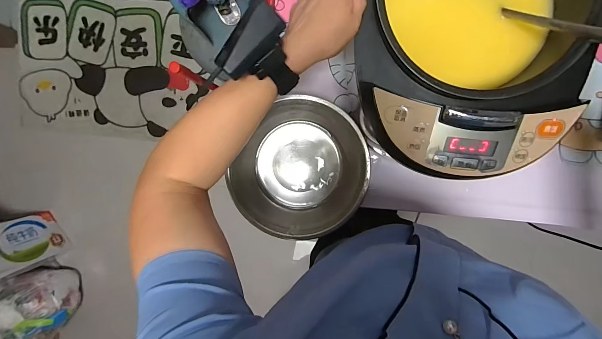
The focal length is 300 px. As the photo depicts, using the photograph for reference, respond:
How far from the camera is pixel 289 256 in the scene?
703 millimetres

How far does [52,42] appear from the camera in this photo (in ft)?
4.25

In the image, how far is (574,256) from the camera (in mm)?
724

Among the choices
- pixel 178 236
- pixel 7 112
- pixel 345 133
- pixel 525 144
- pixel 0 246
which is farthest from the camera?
pixel 7 112

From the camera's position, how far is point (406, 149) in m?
0.33

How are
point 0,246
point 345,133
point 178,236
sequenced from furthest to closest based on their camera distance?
point 0,246, point 345,133, point 178,236

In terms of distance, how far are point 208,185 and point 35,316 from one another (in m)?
1.38

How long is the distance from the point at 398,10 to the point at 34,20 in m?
1.60

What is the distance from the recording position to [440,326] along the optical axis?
227 mm

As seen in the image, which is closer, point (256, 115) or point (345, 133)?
point (256, 115)

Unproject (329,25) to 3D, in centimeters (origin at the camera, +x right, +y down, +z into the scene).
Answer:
(2.8, -14.2, 29.7)

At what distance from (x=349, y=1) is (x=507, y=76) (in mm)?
229

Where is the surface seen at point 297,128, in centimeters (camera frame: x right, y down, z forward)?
(-0.6, -6.8, 50.0)

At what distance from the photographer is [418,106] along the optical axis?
31.2 centimetres

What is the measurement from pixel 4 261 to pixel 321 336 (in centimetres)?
143.5

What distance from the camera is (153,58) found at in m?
1.28

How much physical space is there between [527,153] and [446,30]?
0.19 m

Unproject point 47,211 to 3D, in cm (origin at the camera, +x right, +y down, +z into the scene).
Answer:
(-109.0, 18.0, 129.2)

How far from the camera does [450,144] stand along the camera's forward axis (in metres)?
0.33

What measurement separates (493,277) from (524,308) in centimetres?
2.8

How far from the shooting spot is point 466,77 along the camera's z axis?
398 mm

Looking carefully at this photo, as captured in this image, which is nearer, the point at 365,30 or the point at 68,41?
the point at 365,30
